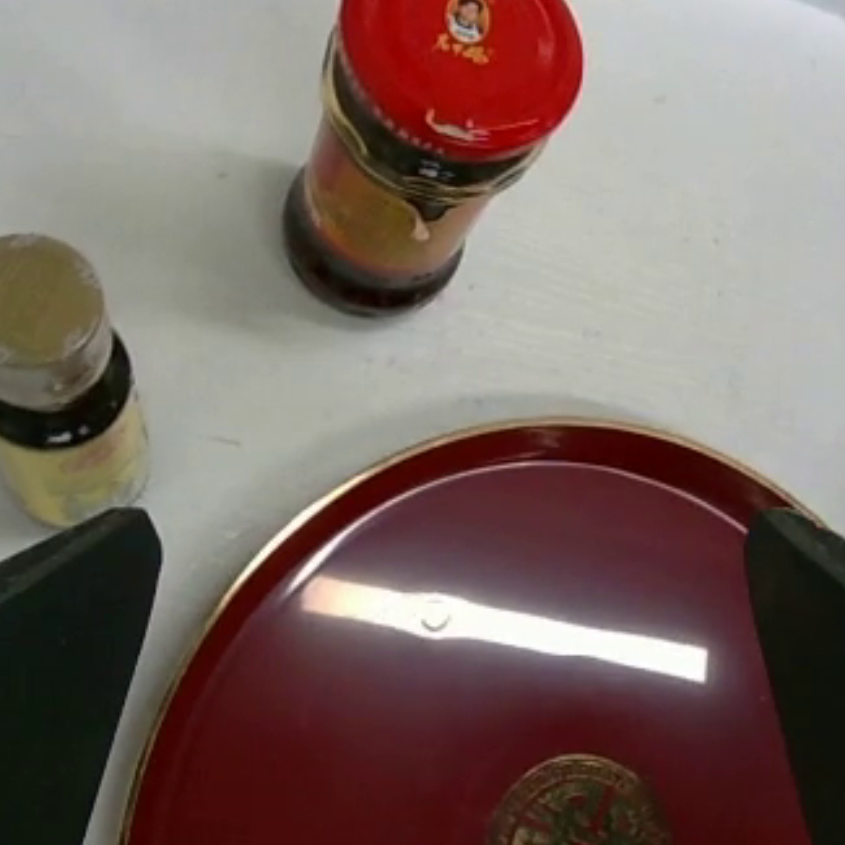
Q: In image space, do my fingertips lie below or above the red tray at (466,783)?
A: above
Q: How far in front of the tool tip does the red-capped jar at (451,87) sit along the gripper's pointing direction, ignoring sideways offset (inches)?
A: around 5.7 in
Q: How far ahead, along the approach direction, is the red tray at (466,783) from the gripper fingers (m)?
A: around 0.040 m
